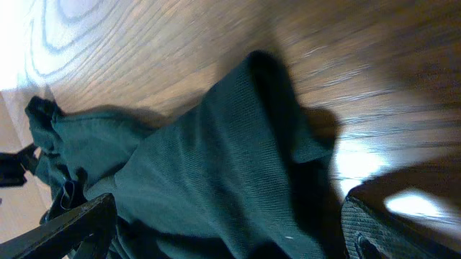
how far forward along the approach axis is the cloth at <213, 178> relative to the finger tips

0.023 m

